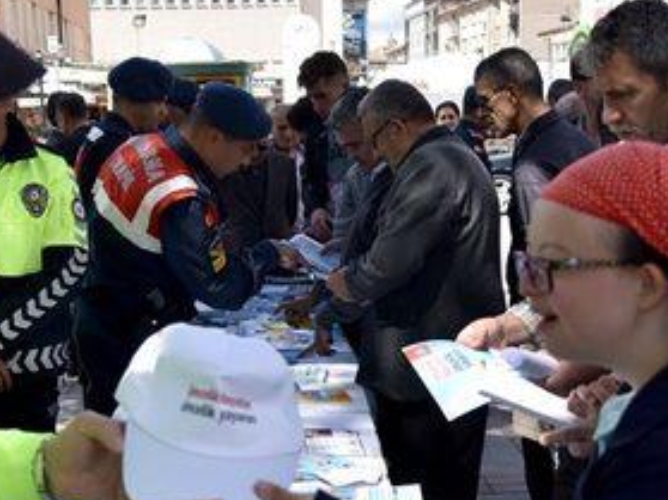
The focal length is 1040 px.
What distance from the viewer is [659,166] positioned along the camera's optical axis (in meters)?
1.32

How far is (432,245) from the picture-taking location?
346 centimetres

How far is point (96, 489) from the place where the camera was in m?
1.45

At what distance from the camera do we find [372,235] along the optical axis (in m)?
3.89

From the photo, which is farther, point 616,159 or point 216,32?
point 216,32

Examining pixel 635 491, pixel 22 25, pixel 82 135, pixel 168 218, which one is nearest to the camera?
pixel 635 491

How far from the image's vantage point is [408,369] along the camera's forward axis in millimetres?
3482

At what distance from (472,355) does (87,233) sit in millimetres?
1475

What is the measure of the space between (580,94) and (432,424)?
2.86 metres

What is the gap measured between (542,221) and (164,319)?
251cm

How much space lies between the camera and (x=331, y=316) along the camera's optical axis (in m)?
4.24

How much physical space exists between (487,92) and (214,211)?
1.22m

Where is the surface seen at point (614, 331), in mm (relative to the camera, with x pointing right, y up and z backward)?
(359, -105, -1343)

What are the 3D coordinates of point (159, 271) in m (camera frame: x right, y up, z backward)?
(-0.62, -0.08, -3.68)

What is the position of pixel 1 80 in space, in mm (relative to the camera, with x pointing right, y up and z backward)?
(-306, 155, -973)

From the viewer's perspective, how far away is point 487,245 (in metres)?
3.57

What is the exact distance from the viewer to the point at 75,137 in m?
8.18

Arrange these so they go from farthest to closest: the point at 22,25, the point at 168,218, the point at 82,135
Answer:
the point at 22,25 → the point at 82,135 → the point at 168,218

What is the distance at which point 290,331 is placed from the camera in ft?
14.9

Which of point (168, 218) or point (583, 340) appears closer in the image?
point (583, 340)

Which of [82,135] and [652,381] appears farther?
[82,135]

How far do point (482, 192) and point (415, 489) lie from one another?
1.38m

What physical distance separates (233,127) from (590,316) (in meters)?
2.57
